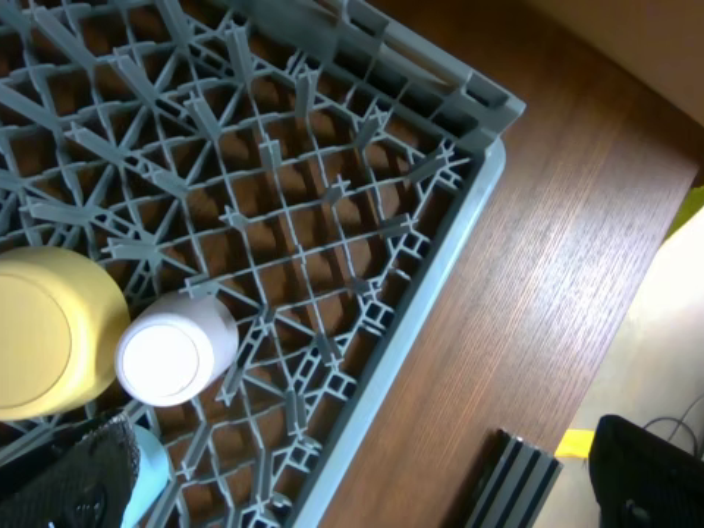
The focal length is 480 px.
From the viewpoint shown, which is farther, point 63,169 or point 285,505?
point 285,505

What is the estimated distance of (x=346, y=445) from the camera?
0.387m

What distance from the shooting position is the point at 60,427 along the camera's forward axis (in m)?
0.367

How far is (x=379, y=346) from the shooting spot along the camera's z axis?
398mm

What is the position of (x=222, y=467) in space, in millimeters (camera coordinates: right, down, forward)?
(-107, 167, 392)

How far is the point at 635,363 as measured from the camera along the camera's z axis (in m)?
1.333

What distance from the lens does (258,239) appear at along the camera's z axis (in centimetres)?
39.4

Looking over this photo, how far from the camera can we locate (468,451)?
430 millimetres

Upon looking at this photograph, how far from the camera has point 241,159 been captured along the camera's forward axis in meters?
0.389

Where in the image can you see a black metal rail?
(527, 477)

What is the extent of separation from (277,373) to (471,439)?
0.187 m

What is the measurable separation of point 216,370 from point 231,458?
124mm

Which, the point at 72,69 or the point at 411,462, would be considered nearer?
the point at 72,69

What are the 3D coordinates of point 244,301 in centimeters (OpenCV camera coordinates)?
(-8.6, 3.0, 38.4)

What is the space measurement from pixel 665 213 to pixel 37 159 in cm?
55.1

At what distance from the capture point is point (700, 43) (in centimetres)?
37.1

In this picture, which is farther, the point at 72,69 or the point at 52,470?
the point at 72,69

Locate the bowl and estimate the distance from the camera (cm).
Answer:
(21,330), 28.9 cm

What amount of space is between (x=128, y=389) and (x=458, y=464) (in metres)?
0.291
